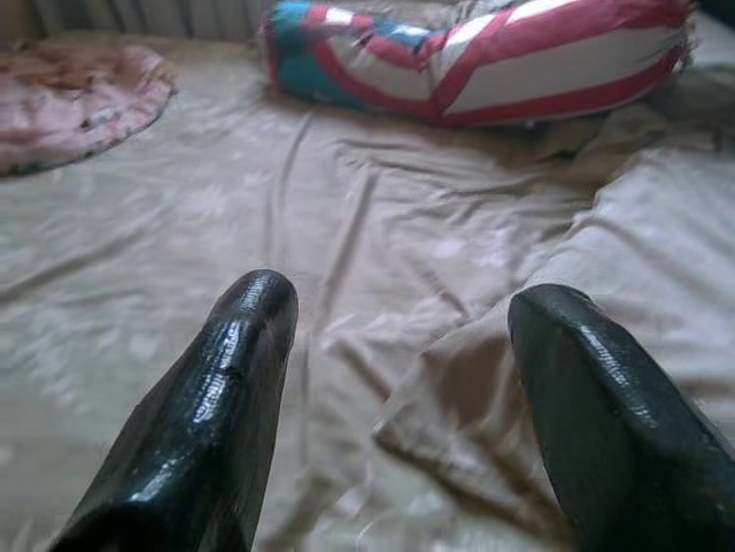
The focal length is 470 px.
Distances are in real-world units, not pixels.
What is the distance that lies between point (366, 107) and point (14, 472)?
2.606ft

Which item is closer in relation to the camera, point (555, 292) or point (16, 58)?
point (555, 292)

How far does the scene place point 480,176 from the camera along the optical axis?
74.7 cm

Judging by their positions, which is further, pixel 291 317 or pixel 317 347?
pixel 317 347

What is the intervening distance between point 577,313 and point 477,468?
306mm

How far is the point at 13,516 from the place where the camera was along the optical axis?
32.6 centimetres

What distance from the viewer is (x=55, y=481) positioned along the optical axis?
34.4 cm

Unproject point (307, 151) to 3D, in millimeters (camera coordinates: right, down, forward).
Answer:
(-111, -218, 797)

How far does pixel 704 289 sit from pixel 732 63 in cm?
56.0

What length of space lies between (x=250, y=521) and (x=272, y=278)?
4.6 centimetres

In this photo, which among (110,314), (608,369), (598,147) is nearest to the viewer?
(608,369)

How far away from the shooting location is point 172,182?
0.703m

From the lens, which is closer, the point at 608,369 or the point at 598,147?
the point at 608,369

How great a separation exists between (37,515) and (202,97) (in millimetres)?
854

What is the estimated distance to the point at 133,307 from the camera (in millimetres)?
489

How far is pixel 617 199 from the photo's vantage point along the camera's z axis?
0.546 metres

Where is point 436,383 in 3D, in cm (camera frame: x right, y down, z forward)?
(5.6, 9.1, 39.1)

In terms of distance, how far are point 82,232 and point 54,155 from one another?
0.717ft

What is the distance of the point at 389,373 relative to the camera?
421 millimetres

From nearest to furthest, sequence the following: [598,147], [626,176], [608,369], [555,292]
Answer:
[608,369] → [555,292] → [626,176] → [598,147]

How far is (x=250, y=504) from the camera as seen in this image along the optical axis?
2.80 inches

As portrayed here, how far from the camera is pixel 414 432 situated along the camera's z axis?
1.211 ft

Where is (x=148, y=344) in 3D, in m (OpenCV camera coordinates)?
(-0.219, 0.066, 0.450)
